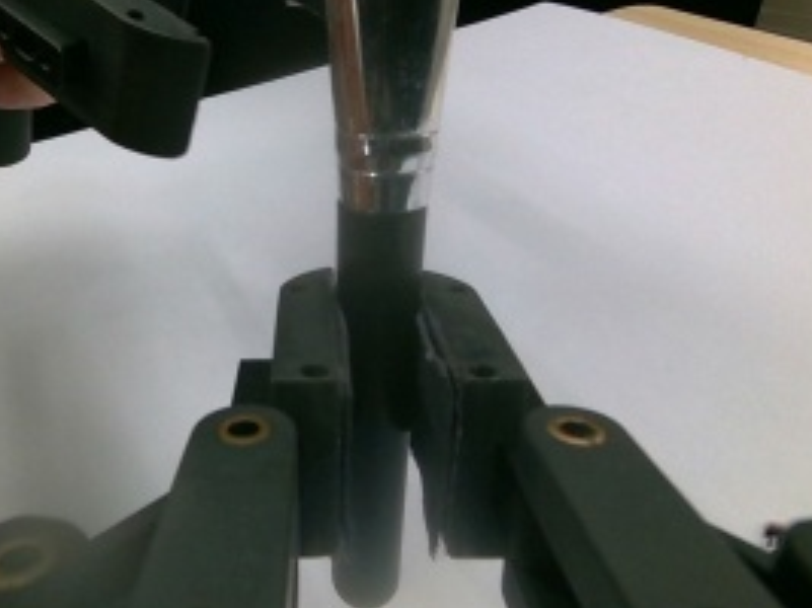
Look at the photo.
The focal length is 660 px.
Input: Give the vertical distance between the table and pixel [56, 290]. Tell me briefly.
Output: Pixel [56, 290] is 0.0 cm above the table.
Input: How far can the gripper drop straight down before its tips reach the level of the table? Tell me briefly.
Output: To bring its tips level with the table, the hand must descend 9.6 cm.
